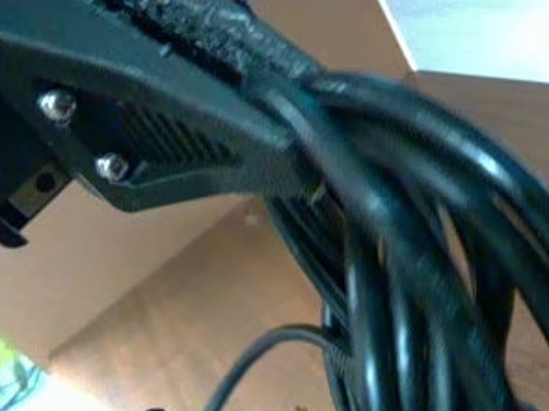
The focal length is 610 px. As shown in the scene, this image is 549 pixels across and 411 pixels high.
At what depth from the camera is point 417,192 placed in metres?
0.090

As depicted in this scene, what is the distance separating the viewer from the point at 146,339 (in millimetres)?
870

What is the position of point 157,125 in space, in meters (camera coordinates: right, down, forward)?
(-0.024, -0.017, 0.132)

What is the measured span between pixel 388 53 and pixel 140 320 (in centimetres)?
63.0

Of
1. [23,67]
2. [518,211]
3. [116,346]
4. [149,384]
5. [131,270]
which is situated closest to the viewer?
[518,211]

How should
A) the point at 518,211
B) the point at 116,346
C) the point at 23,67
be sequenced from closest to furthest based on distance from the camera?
the point at 518,211, the point at 23,67, the point at 116,346

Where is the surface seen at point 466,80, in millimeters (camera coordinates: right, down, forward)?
(317, -206, 974)

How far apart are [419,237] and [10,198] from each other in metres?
0.120

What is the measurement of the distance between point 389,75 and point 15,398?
7.418 ft

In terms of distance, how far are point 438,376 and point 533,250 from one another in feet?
0.079

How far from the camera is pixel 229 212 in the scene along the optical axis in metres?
1.048

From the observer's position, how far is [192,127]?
120 millimetres

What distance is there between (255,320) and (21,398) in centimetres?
222.8

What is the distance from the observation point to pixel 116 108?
138 millimetres

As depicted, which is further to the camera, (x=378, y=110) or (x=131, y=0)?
(x=131, y=0)

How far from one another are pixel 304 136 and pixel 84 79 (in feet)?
0.157

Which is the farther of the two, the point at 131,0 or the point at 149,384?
the point at 149,384

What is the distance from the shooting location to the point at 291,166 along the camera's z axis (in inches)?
4.29

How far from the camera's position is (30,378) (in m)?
2.690

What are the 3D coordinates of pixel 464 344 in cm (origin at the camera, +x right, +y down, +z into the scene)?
(2.8, 2.0, 8.4)

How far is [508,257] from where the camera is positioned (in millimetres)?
84

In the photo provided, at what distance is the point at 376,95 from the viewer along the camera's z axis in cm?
9.4

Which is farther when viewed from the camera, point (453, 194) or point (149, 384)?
point (149, 384)
